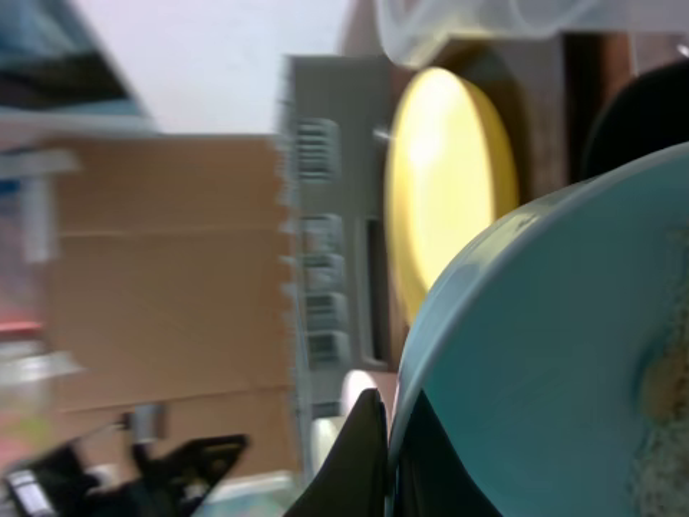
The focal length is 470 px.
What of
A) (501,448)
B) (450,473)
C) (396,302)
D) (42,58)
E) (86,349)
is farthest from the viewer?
(86,349)

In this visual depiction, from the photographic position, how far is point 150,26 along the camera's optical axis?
67.7 cm

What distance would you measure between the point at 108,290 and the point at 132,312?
0.072m

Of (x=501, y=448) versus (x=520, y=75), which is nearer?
(x=501, y=448)

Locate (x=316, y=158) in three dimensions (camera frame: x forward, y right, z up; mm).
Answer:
(465, -27, 99)

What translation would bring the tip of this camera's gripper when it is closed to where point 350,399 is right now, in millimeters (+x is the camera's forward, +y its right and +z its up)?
(347, -1, -99)

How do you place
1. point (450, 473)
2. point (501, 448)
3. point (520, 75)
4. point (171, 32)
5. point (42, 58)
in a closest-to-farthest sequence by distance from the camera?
point (450, 473)
point (501, 448)
point (520, 75)
point (171, 32)
point (42, 58)

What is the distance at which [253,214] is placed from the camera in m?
1.132

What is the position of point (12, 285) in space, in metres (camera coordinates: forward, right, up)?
(1.070, -0.721, -0.058)

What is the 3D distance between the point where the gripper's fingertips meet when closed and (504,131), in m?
0.191

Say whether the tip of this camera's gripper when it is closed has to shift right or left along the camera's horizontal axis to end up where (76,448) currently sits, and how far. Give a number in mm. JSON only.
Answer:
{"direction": "left", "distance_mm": 293}

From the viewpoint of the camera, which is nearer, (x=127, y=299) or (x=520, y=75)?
(x=520, y=75)

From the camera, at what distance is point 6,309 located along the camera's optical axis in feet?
3.501

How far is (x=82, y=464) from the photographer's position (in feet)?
1.677

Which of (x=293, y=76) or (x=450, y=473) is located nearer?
(x=450, y=473)

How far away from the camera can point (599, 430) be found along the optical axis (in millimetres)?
133

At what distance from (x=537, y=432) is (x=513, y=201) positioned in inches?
5.05

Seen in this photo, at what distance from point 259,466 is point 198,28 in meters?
0.922

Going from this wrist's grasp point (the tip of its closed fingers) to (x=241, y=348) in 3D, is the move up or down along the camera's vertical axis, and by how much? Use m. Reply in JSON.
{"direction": "down", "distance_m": 0.176}

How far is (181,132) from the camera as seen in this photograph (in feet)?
3.700

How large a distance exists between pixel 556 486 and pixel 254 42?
0.723 metres

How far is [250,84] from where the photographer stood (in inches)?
33.67

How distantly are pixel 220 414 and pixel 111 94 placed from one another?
753 millimetres

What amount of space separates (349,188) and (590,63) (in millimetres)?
309

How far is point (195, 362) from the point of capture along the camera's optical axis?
1.110 meters

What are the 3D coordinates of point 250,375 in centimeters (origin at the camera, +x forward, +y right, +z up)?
(111.9, -21.9, -27.5)

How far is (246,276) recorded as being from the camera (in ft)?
3.682
